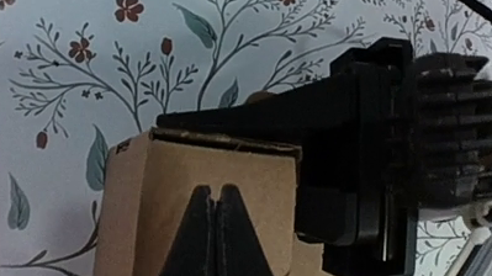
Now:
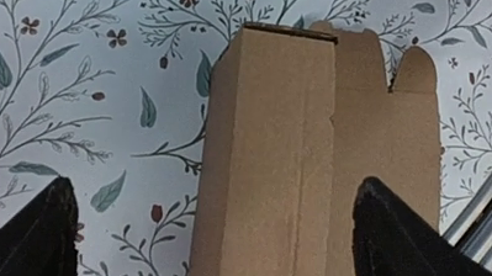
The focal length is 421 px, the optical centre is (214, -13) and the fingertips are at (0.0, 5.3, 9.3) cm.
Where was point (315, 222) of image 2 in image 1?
out of view
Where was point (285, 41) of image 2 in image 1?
[219, 160]
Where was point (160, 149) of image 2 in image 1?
[36, 260]
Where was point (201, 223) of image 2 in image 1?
out of view
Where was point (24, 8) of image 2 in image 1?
out of view
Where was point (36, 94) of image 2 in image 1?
out of view
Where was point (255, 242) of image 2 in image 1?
out of view
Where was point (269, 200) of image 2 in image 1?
out of view
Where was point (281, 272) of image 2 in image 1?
out of view
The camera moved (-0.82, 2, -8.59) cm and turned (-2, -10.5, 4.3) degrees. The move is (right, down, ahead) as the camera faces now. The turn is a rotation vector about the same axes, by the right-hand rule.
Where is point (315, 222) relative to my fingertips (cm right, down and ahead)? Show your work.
Match in image 1: out of view, so can't triangulate
Depth ≈ 16.7 cm
Right of the camera ≈ 4.6 cm
Down from the camera ≈ 10.7 cm
Offset = (right, down, depth) − fingertips = (4.6, 10.7, 16.7) − (0.0, 5.3, 9.3) = (4.6, 5.4, 7.4) cm
Would the fingertips close on that exact spot? no
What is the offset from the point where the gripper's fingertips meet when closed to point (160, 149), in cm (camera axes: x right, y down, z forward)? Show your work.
Match in image 1: (36, 260)
Lens distortion: too large to triangulate
Depth ≈ 25.6 cm
Right of the camera ≈ -3.4 cm
Down from the camera ≈ 10.4 cm
Offset = (right, down, depth) − fingertips = (-3.4, 10.4, 25.6) − (0.0, 5.3, 9.3) = (-3.4, 5.1, 16.3) cm
Would the fingertips close on that exact spot? no
